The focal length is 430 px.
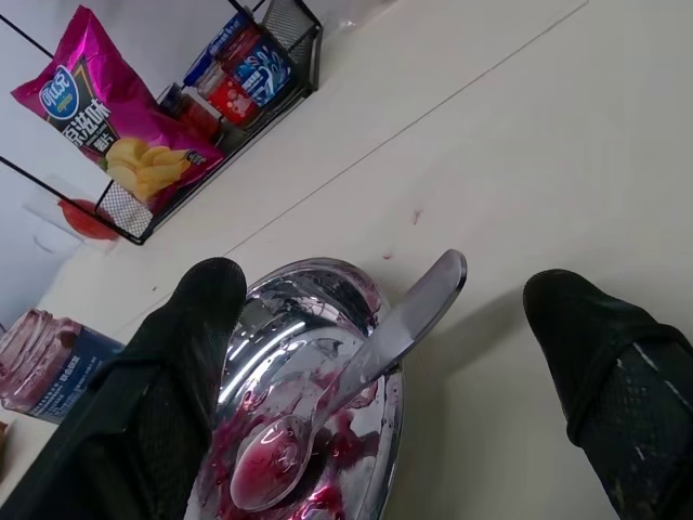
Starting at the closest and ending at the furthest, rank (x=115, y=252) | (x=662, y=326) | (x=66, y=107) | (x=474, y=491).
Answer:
(x=662, y=326) < (x=474, y=491) < (x=66, y=107) < (x=115, y=252)

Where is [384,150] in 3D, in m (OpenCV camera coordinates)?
(0.025, -0.062, 0.243)

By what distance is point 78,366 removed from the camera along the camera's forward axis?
24.6 cm

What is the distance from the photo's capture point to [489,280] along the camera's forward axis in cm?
13.8

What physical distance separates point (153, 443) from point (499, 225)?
0.417ft

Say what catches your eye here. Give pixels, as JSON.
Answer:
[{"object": "small silver metal spoon", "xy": [352, 379]}]

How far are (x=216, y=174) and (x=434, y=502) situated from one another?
1.357ft

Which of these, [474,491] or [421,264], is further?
[421,264]

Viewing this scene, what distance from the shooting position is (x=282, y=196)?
0.308 metres

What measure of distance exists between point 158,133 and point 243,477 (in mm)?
385

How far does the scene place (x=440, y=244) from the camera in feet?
0.548

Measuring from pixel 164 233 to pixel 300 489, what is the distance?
39.4 cm

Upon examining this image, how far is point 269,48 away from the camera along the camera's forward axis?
385 millimetres

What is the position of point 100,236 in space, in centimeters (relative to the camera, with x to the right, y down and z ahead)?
(-35.3, -3.4, 62.2)

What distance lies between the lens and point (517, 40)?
0.705 feet

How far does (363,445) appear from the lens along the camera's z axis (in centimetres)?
13.0

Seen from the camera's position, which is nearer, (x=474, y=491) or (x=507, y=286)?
(x=474, y=491)

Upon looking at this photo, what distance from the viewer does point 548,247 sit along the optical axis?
0.427 feet
